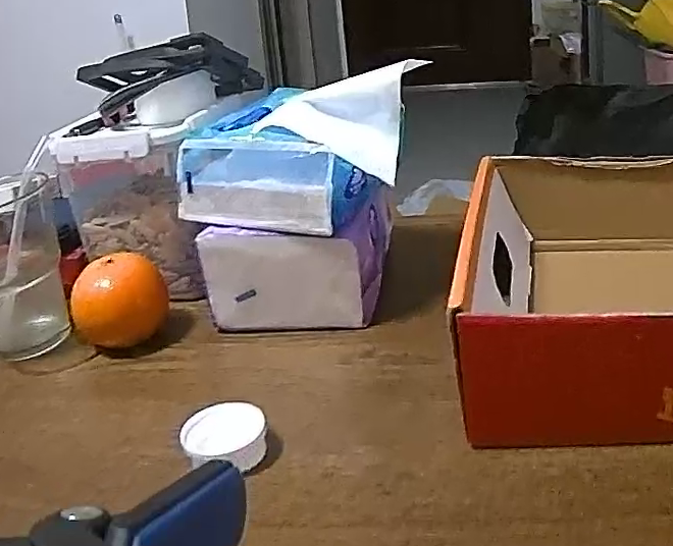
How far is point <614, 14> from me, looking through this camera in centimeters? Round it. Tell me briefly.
Somewhere near 253 centimeters.
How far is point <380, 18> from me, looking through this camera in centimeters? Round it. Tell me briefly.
Somewhere near 456 centimeters.
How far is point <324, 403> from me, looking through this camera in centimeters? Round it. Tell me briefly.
Somewhere near 39 centimeters.
